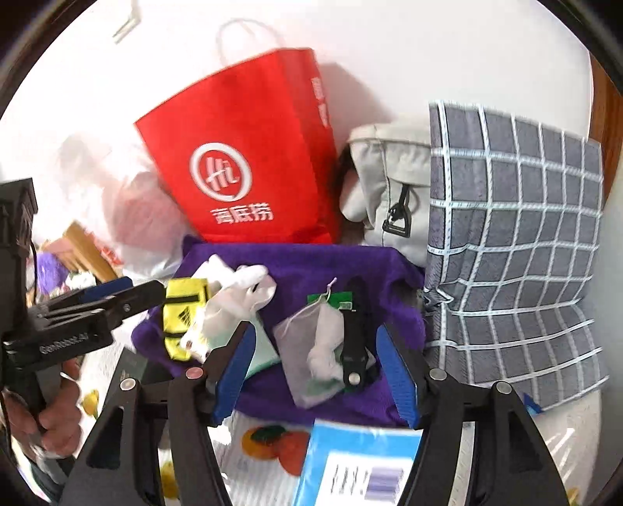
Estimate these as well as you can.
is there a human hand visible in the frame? Yes, part of a hand shows at the left edge.
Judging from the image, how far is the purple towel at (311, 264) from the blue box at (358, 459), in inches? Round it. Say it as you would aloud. Nine inches.
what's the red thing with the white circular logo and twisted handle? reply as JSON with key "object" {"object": "paper shopping bag"}
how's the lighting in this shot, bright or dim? bright
